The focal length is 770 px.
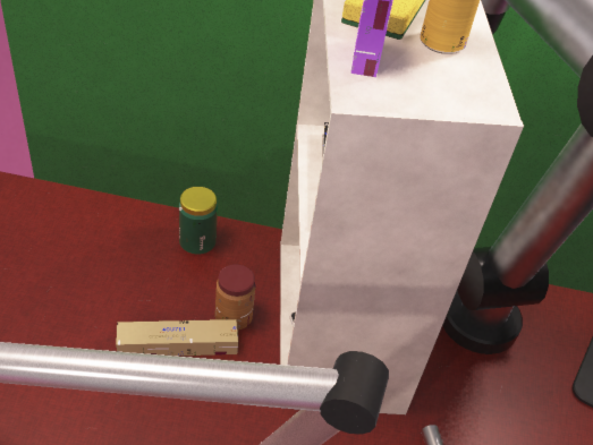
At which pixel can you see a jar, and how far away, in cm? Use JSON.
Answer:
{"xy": [235, 294], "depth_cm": 121.3}

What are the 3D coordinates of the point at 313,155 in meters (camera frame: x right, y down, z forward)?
(0.025, -0.101, 1.180)

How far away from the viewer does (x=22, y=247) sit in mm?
1360

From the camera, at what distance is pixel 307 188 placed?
44.33 inches

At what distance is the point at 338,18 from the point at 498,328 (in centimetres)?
63.0

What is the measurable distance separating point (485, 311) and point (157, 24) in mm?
893

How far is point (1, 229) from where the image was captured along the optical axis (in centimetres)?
138.6

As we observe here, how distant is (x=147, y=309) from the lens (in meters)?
1.292

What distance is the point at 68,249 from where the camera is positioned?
4.489ft

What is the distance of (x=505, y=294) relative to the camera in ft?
3.994

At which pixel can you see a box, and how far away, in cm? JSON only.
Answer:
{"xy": [374, 19], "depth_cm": 80.1}

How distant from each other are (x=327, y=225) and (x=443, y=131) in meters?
0.178

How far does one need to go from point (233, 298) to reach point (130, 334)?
173mm

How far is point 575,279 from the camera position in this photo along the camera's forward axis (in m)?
1.907

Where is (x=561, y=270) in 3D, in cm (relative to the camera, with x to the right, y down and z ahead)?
(63.4, 11.6, 189.4)

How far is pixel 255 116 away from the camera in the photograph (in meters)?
1.741
